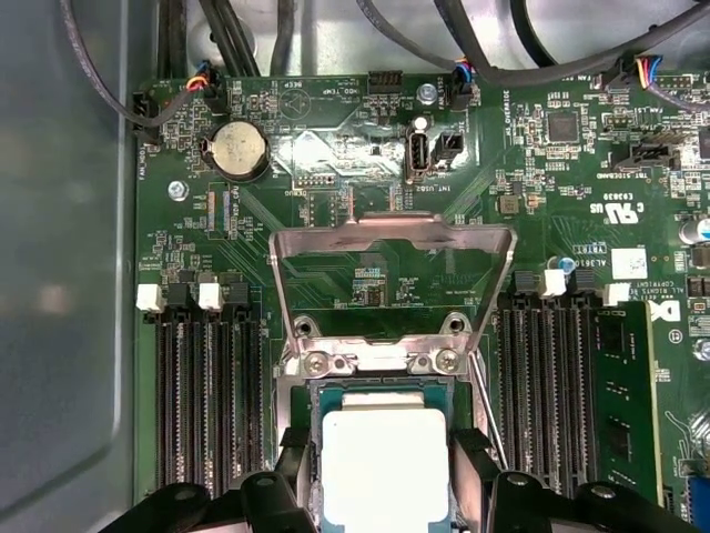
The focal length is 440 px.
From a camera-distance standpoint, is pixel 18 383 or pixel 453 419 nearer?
pixel 18 383

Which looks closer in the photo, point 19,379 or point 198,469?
point 19,379

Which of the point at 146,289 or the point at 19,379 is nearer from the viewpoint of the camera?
the point at 19,379

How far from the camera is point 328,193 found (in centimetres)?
16.4

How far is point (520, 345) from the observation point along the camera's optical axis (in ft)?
0.52

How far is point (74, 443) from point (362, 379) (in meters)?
0.09

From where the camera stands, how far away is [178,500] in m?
0.10

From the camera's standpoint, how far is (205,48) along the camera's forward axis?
183 millimetres

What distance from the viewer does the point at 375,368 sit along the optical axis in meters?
0.15

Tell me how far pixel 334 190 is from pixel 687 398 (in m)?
0.15

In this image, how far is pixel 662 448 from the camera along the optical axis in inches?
6.26

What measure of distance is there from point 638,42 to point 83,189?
197 mm

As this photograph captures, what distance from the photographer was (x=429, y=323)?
0.16 m

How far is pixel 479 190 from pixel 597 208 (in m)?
0.04

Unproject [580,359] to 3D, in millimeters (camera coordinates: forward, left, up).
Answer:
(156, -81, -31)

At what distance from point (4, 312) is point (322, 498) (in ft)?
0.35

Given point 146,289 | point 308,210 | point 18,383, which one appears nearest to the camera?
point 18,383

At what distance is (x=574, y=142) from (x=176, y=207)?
152 millimetres

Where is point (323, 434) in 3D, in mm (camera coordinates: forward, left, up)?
(149, 11, -55)

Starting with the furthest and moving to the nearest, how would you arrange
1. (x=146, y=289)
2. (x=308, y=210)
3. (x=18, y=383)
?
(x=308, y=210)
(x=146, y=289)
(x=18, y=383)

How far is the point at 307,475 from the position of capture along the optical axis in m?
0.13

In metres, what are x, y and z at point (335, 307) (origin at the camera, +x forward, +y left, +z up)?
(0.162, 0.007, -0.013)

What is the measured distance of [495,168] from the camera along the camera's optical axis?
6.52 inches
